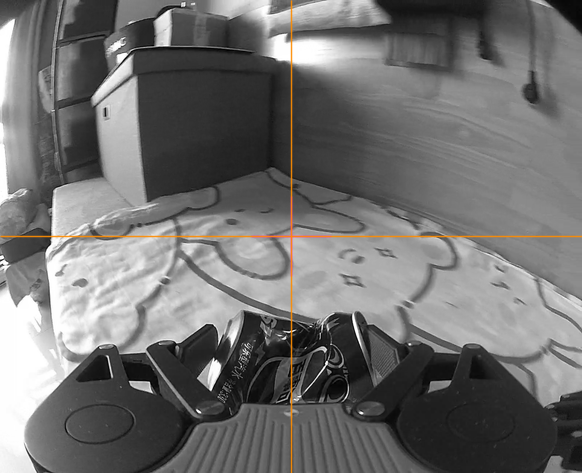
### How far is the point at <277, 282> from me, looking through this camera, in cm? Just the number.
35.0

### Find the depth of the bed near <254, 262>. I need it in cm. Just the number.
38.6

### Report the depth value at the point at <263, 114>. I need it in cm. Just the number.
61.8

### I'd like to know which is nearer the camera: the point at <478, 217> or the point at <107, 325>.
point at <107, 325>

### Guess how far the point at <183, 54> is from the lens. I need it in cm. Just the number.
38.7

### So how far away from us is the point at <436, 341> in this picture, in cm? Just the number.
26.6

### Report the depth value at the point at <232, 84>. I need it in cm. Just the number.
51.3

